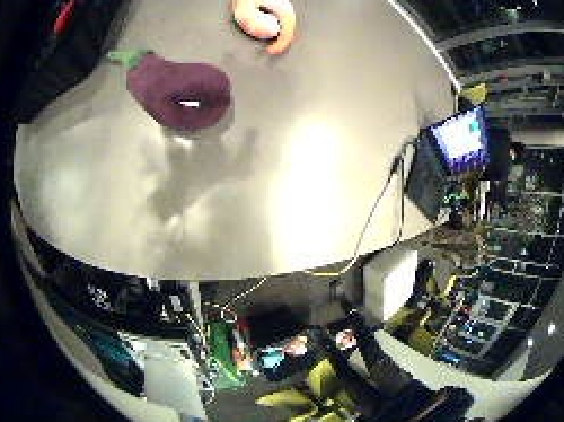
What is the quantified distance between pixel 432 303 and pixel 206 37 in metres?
4.03

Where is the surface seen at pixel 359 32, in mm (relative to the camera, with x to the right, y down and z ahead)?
(188, -461, 252)

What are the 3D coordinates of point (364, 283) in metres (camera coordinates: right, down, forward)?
(0.710, 0.688, 1.401)

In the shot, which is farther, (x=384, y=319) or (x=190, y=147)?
(x=384, y=319)

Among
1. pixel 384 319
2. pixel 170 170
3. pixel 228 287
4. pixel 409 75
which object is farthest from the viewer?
pixel 384 319

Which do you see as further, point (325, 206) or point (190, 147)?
point (325, 206)

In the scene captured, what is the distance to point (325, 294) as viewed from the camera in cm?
131.8

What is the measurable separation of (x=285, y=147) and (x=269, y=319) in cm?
123.7

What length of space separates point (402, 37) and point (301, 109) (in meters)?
0.61

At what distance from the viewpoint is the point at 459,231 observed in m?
0.96

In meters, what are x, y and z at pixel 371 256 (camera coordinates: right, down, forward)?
(0.792, 0.446, 1.426)

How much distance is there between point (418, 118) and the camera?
1.329 feet

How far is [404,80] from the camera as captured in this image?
34.5 centimetres

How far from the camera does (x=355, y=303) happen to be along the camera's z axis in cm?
151.0

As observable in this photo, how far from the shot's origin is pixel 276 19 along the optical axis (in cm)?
17.0

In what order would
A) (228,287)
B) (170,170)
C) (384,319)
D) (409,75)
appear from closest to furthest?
(170,170) < (409,75) < (228,287) < (384,319)

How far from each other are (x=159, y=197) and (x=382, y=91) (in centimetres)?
53.9

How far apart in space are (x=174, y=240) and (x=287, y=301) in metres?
1.14

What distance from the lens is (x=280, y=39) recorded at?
0.19 m

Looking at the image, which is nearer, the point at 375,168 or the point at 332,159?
the point at 332,159

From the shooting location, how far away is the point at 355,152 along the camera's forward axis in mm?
328

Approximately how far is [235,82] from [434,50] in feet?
8.96

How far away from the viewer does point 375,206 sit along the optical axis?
15.16 inches
